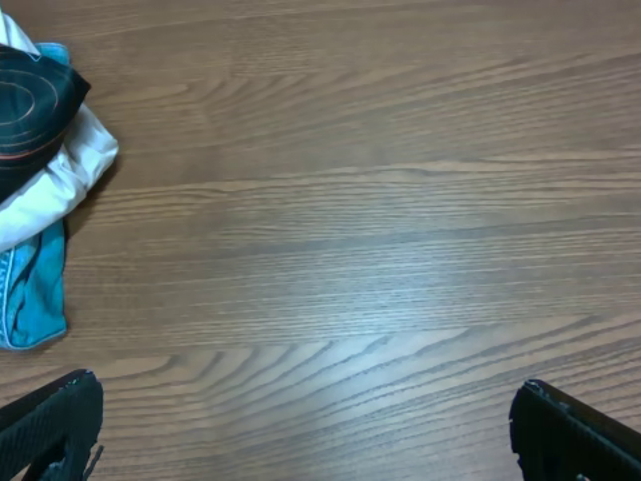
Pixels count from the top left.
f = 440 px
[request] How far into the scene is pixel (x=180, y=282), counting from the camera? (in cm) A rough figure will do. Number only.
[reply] 38
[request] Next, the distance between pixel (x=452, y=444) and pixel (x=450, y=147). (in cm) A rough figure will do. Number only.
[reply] 27
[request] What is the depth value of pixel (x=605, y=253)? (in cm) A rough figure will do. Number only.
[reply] 40
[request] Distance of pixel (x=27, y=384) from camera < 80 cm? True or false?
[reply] true
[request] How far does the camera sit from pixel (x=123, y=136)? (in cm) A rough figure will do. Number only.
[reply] 43
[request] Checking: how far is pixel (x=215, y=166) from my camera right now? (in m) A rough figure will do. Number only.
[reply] 0.42
